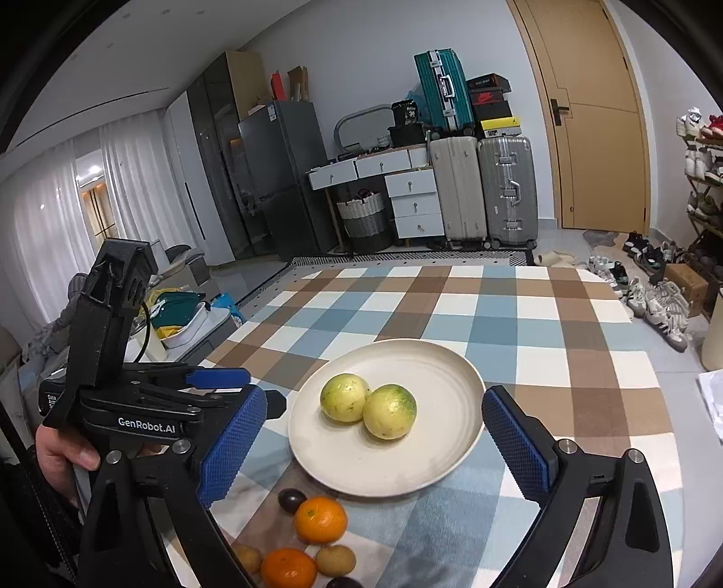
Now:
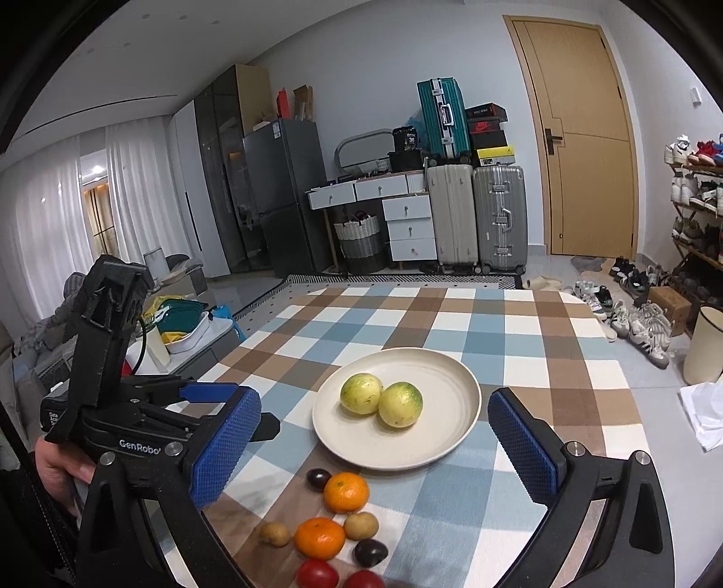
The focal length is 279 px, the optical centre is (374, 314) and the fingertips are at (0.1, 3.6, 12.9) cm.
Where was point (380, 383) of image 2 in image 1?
[365, 386]
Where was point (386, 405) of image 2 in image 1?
[371, 412]
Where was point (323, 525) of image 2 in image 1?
[290, 560]
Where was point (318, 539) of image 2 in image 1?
[284, 574]
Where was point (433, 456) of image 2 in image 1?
[427, 480]
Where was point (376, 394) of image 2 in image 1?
[360, 399]
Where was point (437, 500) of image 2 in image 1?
[428, 532]
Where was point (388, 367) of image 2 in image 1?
[378, 363]
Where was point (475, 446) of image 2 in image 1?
[478, 465]
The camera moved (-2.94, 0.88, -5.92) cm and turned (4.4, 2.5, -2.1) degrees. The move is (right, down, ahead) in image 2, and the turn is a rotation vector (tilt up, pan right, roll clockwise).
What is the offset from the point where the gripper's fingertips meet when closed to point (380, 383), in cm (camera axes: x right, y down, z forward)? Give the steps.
In image 1: (365, 386)
Lens distortion: small
Without the rotation = (365, 386) rotated by (-4.4, -2.5, 2.1) degrees = (349, 409)
Disparity in x = 349 - 380 = -31 px
Pixels from centre = 349 - 374 = -25 px
Depth = (focal length * move right - pixels from centre * move ahead) / disparity = (279 * (-2.94) - (-25) * (-5.92)) / (-31) = (-820.26 - 148) / (-31) = -968.26 / (-31) = 31.2 cm
Right of the camera: about 0.6 cm
Down from the camera: about 8.0 cm
Offset = (right, down, depth) - fingertips = (0.6, 8.0, 31.2) - (0.1, 3.6, 12.9) = (0.5, 4.4, 18.3) cm
Between the fingers? no
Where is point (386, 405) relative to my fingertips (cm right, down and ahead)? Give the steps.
In image 1: (371, 412)
Lens distortion: small
Without the rotation = (371, 412) rotated by (-4.4, -2.5, 2.1) degrees = (354, 437)
Disparity in x = 354 - 386 = -32 px
Pixels from centre = 354 - 374 = -20 px
Depth = (focal length * move right - pixels from centre * move ahead) / disparity = (279 * (-2.94) - (-20) * (-5.92)) / (-32) = (-820.26 - 118.4) / (-32) = -938.66 / (-32) = 29.3 cm
Right of the camera: about 1.2 cm
Down from the camera: about 9.9 cm
Offset = (right, down, depth) - fingertips = (1.2, 9.9, 29.3) - (0.1, 3.6, 12.9) = (1.1, 6.3, 16.4) cm
Between the fingers? no
